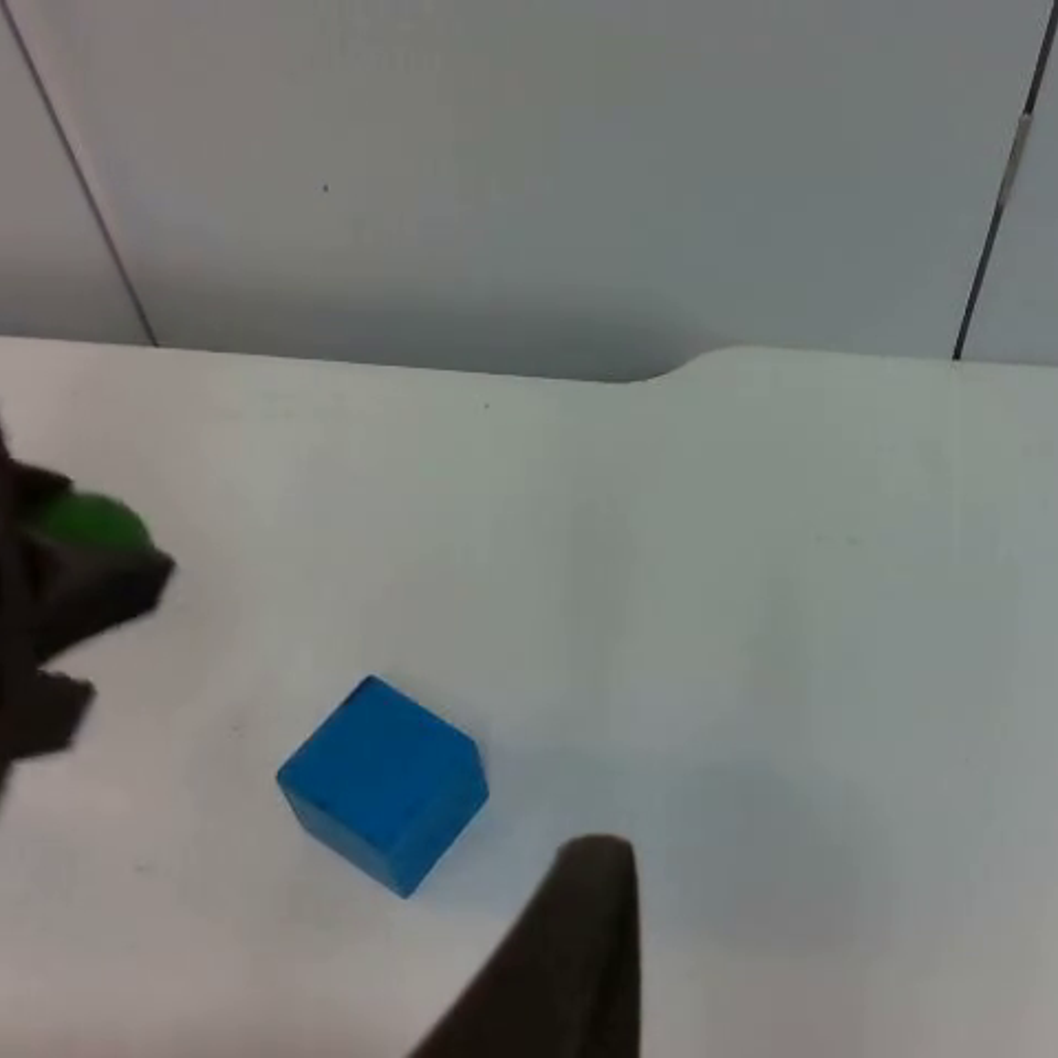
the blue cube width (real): 66 millimetres
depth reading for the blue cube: 467 millimetres
